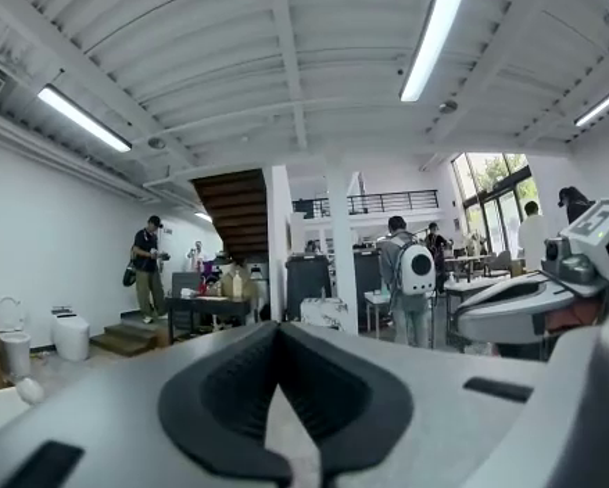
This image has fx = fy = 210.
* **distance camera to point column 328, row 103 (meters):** 2.1
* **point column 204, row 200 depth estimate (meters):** 3.8
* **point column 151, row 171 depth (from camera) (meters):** 2.9
